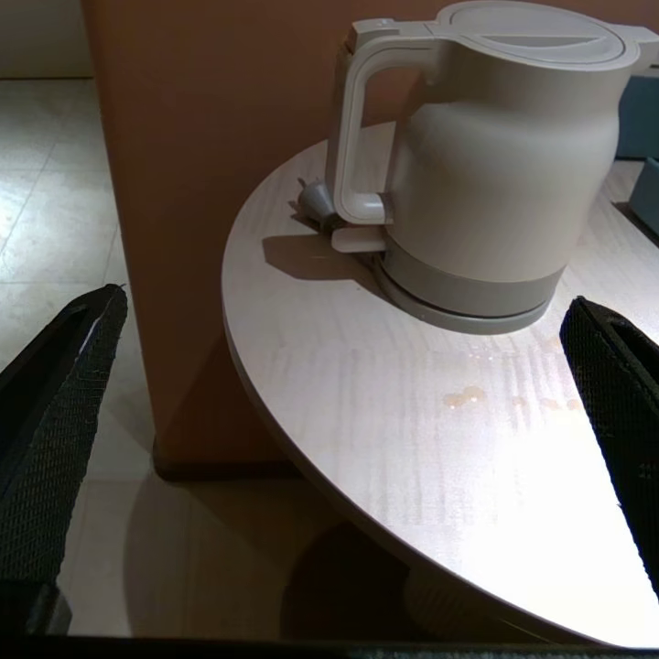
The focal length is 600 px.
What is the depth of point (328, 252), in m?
0.473
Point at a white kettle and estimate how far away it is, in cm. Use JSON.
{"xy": [496, 156], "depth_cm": 32.6}
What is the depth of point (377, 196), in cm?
40.8
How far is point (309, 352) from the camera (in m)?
0.391
